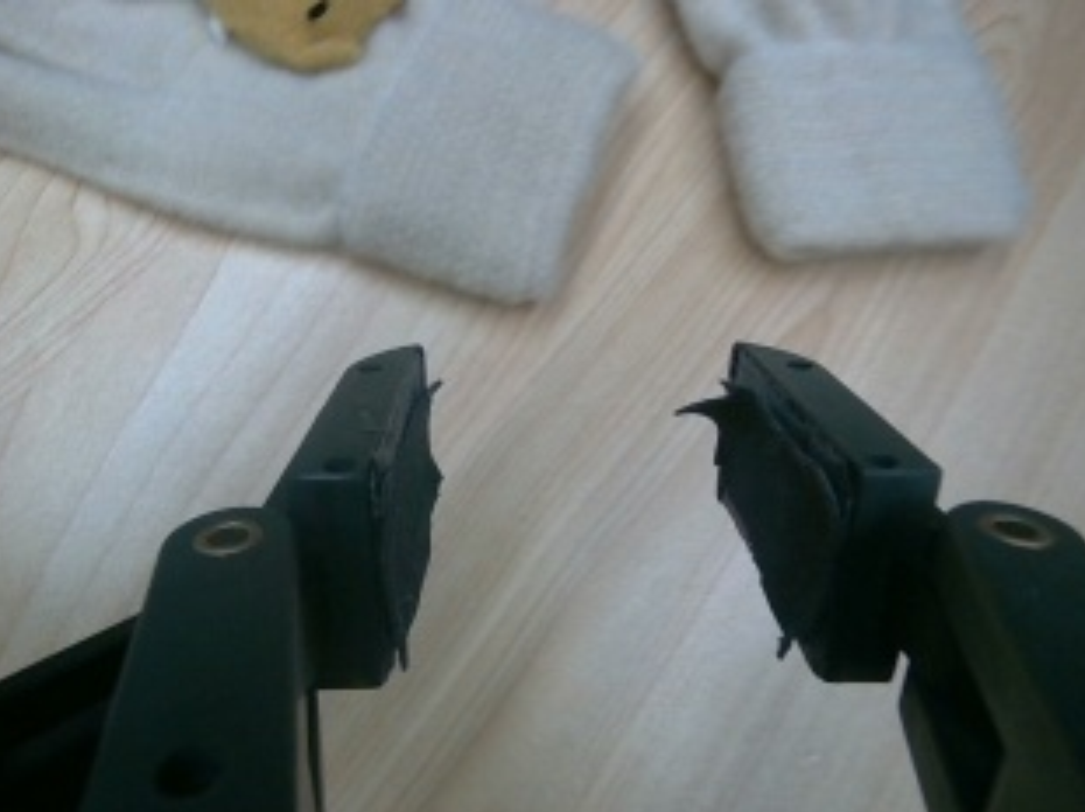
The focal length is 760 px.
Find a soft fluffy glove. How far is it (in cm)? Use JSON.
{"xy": [866, 131], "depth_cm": 18.5}
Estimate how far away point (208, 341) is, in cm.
17.4
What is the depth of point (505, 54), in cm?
18.1
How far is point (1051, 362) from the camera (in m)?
0.197
